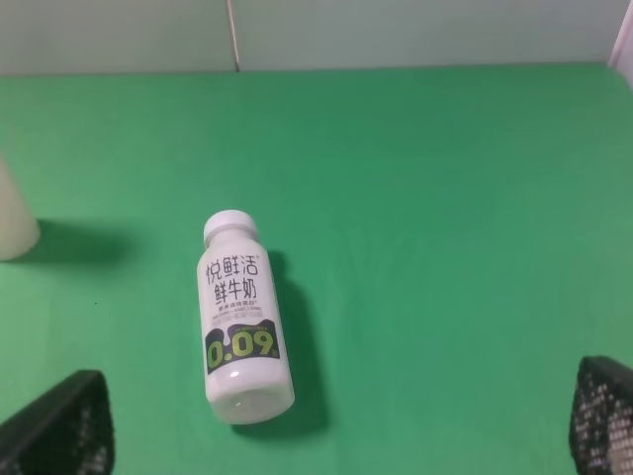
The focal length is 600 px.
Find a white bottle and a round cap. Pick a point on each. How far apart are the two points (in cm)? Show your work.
White bottle: at (247, 371), depth ≈ 34.7 cm
Round cap: at (231, 218), depth ≈ 44.0 cm
Difference across the image ≈ 9.4 cm
Depth difference = 44.0 - 34.7 = 9.3 cm
Distance = sqrt(difference across the image^2 + depth difference^2) = sqrt(9.4^2 + 9.3^2) = 13.2 cm
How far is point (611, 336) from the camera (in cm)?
43.5
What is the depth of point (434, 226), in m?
0.51
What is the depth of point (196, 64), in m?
0.68
